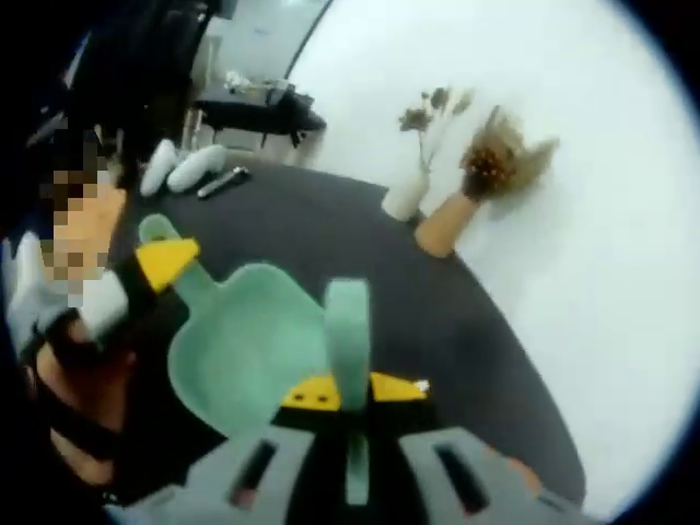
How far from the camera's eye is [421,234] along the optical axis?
0.47m

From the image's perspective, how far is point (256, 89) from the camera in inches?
36.22

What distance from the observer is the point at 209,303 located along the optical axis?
13.4 cm

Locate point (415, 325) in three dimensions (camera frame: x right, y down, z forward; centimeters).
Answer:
(7.7, 8.5, 29.8)

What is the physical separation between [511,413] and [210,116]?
1.34 meters

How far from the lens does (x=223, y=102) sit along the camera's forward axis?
0.67m

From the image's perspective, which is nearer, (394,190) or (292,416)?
(292,416)

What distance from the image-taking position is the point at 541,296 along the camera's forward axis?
1.264 ft

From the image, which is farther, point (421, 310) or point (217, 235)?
point (421, 310)

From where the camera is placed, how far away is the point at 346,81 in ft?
2.94

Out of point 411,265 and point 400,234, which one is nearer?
point 411,265

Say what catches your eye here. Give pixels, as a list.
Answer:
- pale green broom handle [347,348]

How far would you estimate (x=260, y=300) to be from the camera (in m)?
0.17

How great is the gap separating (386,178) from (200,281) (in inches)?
28.44

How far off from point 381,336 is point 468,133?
1.871 ft

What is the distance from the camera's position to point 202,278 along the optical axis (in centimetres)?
13.2

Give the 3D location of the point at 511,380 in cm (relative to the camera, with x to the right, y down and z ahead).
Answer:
(27.6, 21.2, 30.7)

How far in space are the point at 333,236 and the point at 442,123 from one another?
0.32 m
